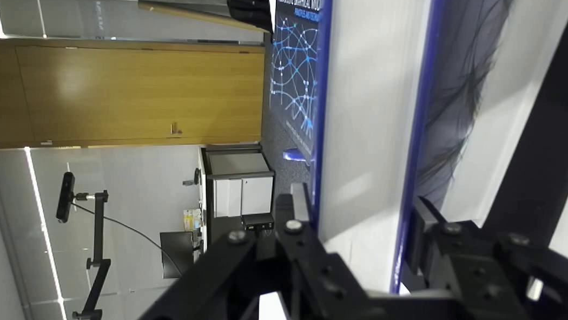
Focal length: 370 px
Nearer to camera: the surface at (168, 155), or the surface at (304, 113)? Reply in plain English. Answer: Measured from the camera, the closer of the surface at (168, 155) and the surface at (304, 113) is the surface at (304, 113).
Estimate how far from the lens the dark book at (294, 76) is. Report lengths in m. Reply in plain English. Answer: The distance between the lens and the dark book at (294, 76) is 0.44 m.
I want to know how far the surface at (57, 263) is from the camera. Report lengths in m. Reply in plain English. Answer: From the viewpoint of this photo, the surface at (57, 263) is 4.32 m away.
